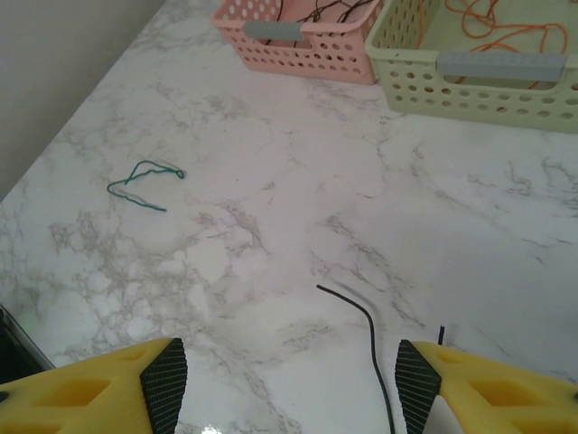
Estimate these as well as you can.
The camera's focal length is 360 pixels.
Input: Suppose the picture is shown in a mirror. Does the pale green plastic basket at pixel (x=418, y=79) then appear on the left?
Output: Yes.
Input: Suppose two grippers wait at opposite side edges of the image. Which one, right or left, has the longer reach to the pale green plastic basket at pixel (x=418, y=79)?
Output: Left.
